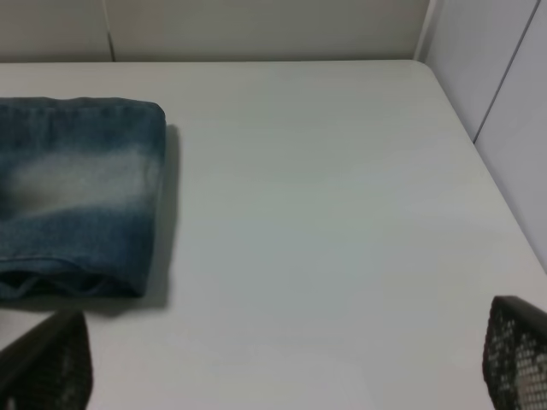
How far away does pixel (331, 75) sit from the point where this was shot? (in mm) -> 664
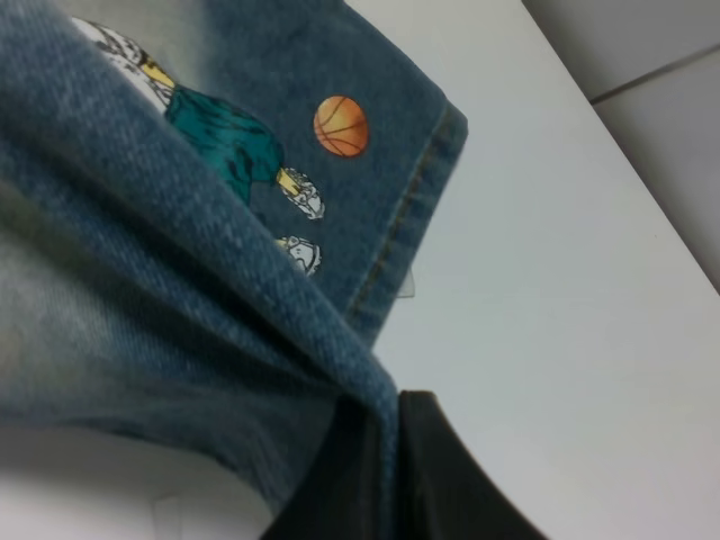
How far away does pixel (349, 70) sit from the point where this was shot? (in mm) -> 306
